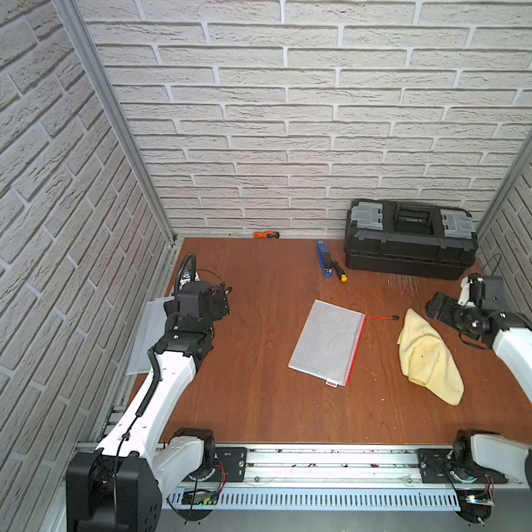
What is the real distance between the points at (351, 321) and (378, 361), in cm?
14.7
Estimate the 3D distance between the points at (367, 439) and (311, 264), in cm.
57.6
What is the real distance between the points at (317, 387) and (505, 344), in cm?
48.9
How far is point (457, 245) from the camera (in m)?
0.984
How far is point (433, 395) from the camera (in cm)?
86.2
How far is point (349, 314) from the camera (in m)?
1.005
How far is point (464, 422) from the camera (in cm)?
82.4
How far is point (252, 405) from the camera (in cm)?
84.8
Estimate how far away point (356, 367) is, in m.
0.914
